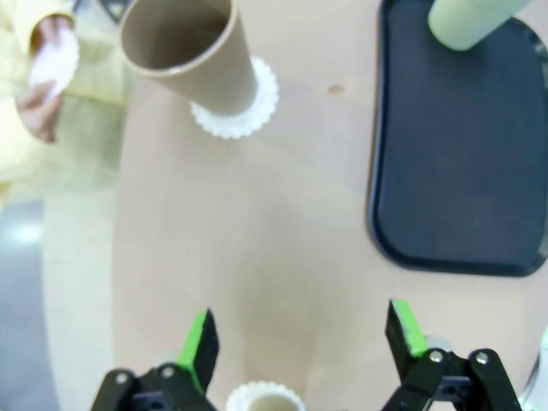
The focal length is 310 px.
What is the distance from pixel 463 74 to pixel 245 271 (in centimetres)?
34.1

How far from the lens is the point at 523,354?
0.977 feet

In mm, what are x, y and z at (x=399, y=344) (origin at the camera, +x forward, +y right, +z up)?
(107, 49, -52)

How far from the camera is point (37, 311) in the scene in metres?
1.401

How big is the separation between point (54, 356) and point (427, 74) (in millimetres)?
2132

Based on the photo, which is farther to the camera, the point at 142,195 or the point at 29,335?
the point at 29,335

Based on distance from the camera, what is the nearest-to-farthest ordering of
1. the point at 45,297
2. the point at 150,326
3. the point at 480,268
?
1. the point at 480,268
2. the point at 150,326
3. the point at 45,297

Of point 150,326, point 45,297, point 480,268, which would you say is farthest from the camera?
point 45,297

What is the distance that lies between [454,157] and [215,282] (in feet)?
0.980

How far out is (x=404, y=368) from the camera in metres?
0.099

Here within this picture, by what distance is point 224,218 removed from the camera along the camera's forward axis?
332 millimetres

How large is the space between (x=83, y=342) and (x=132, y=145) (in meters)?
1.566

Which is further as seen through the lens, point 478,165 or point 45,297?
point 45,297

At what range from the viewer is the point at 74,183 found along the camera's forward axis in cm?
46.3

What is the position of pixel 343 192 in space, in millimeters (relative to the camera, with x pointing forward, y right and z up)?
(318, 73, 19)

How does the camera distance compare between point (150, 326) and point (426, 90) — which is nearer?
point (426, 90)

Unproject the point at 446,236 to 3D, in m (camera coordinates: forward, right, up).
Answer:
(0.307, 0.189, -0.029)

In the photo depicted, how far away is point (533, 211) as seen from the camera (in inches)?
11.50

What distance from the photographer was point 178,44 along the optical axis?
242 millimetres

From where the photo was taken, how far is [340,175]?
318 millimetres

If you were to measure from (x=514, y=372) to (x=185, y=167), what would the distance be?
51.6cm

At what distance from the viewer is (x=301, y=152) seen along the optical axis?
12.64 inches

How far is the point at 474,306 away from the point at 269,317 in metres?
0.245
